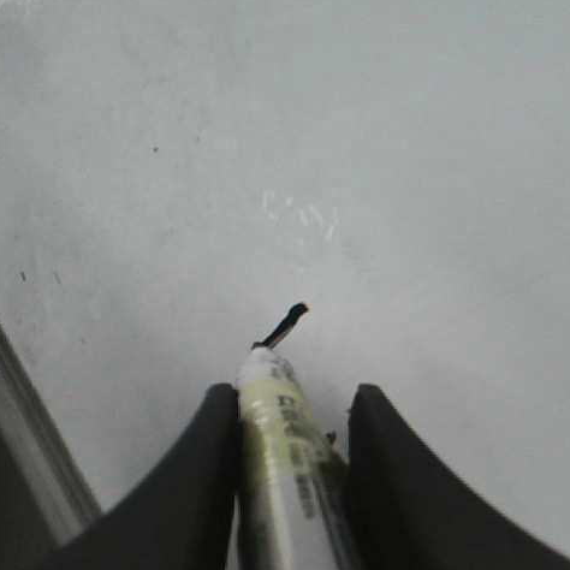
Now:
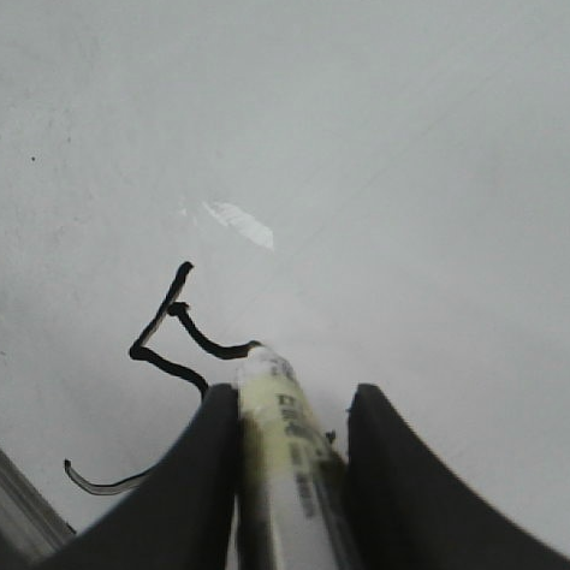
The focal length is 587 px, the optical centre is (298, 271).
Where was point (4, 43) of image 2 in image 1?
[149, 21]
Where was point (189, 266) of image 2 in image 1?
[301, 307]
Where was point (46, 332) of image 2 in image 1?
[131, 330]
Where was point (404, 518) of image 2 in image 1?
on the gripper
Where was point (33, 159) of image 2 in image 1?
[155, 149]
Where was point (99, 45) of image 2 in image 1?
[253, 49]
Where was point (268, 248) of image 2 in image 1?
[396, 314]
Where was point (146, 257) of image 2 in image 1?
[254, 284]
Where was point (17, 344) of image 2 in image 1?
[99, 334]
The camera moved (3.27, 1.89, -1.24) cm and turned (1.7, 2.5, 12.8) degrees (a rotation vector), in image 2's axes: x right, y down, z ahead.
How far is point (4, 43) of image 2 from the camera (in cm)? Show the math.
In image 1: (149, 21)
Lens distortion: small
With the camera's turn undone = (149, 21) rotated by (-1.7, -2.5, -12.8) degrees = (73, 80)
Disparity in x = 73 - 4 = 69 px
Pixels from centre = 73 - 298 = -225 px
Depth = (focal length * move right - pixels from centre * move ahead) / disparity = (587 * 3.27 - (-225) * (-1.24)) / 69 = (1919.49 - 279) / 69 = 1640.49 / 69 = 23.8 cm
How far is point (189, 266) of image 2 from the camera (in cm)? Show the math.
In image 1: (301, 307)
Lens distortion: small
With the camera's turn undone = (301, 307) rotated by (-1.7, -2.5, -12.8) degrees = (285, 326)
Disparity in x = 285 - 189 = 96 px
Pixels from centre = 285 - 298 = -13 px
Depth = (focal length * move right - pixels from centre * move ahead) / disparity = (587 * 3.27 - (-13) * (-1.24)) / 96 = (1919.49 - 16.12) / 96 = 1903.37 / 96 = 19.8 cm
